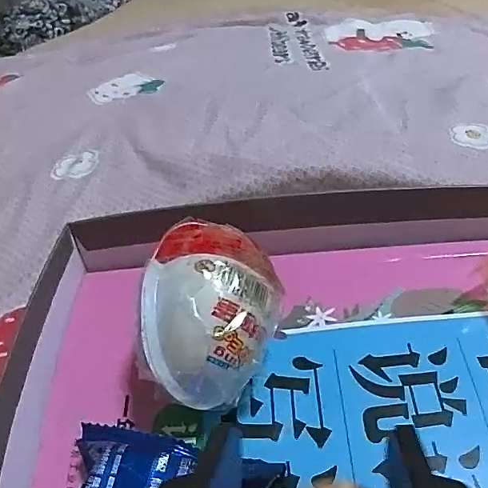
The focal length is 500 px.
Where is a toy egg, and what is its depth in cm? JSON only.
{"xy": [210, 322], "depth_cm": 15.4}
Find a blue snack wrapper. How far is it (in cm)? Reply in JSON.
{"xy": [133, 481], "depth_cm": 13.1}
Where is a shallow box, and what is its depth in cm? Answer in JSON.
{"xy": [350, 218], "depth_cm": 23.4}
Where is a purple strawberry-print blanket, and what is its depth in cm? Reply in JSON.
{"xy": [246, 97], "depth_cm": 36.6}
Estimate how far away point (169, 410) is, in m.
0.178
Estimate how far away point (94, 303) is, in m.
0.212
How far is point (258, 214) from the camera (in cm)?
22.9
